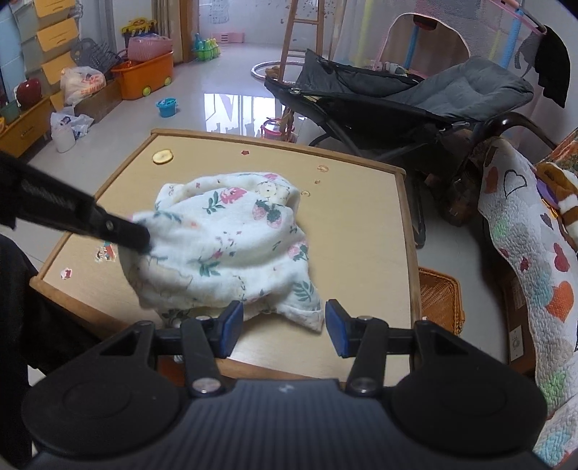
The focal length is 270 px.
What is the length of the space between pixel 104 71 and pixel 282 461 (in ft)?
7.698

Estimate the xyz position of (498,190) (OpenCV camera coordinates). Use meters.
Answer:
(0.771, -0.190, 0.733)

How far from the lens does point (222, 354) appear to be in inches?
3.45

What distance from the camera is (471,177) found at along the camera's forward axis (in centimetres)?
91.9

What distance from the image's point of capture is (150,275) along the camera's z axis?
0.576 feet

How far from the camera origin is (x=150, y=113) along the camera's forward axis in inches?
58.92

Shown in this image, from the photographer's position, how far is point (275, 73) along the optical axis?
196.3 cm

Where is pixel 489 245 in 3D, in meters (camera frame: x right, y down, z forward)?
(0.930, 0.010, 0.968)

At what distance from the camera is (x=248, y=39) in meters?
3.089

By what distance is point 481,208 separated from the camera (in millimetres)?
855

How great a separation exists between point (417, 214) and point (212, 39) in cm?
291.1

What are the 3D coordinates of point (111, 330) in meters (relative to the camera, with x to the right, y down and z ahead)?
(-0.182, 0.091, 0.226)

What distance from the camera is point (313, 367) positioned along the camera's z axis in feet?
0.757

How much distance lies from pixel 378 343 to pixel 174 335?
2.66 inches

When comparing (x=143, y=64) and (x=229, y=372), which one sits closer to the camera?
(x=229, y=372)

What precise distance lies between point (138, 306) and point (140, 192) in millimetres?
195

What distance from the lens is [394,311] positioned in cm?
27.4

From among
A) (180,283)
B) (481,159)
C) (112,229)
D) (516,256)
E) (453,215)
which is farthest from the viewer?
(453,215)

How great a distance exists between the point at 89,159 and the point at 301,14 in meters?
3.503

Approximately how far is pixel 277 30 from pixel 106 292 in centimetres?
411.2

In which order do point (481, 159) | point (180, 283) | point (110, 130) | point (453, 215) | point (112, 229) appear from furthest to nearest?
point (110, 130) > point (453, 215) > point (481, 159) > point (180, 283) > point (112, 229)

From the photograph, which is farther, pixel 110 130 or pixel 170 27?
pixel 170 27
